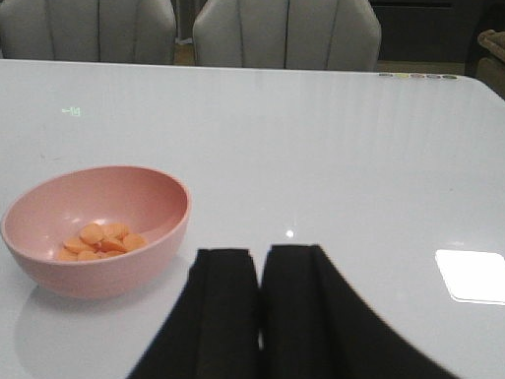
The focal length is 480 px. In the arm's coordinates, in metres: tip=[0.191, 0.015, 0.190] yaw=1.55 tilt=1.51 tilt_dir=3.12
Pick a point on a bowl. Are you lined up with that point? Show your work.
Bowl: at (140, 197)
Spot straight below the gripper: (260, 284)
Gap right in the image ≈ -0.104 m
Gap up in the image ≈ 0.274 m
Image right, in the arm's axes = (cos(yaw), sin(yaw)) = (cos(1.55), sin(1.55)) = (0.021, 1.000)
Image up, in the arm's axes = (-sin(yaw), cos(yaw)) = (-1.000, 0.021)
Move = gap right × image right + gap up × image up = -0.104 × (0.021, 1.000) + 0.274 × (-1.000, 0.021) = (-0.276, -0.098) m
Target = tip + move = (0.191, 0.015) + (-0.276, -0.098) = (-0.085, -0.083) m
Length of the move = √((-0.276)² + (-0.098)²) = 0.293 m
Lined up (within 0.02 m)? 0.293 ≥ 0.02, so no
